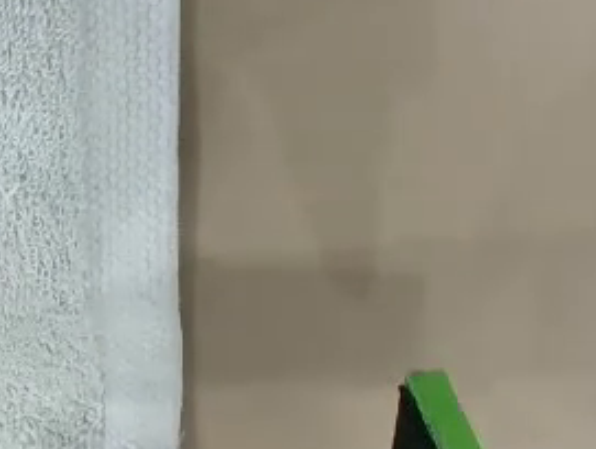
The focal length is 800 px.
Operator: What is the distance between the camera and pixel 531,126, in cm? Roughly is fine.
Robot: 15 cm
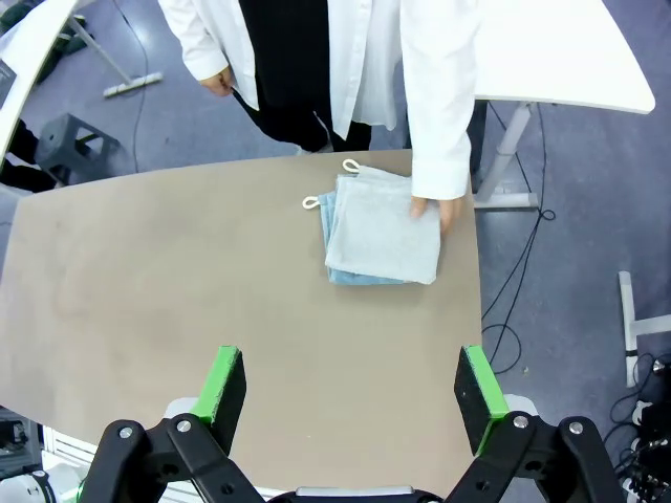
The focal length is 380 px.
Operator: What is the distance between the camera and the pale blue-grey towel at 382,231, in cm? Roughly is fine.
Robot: 61 cm
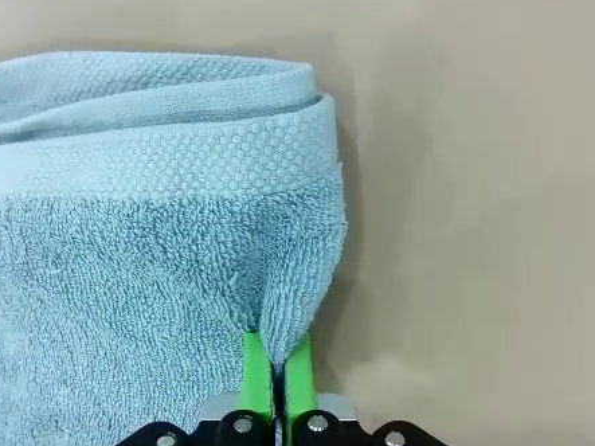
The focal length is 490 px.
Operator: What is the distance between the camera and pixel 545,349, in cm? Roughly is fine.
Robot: 14 cm
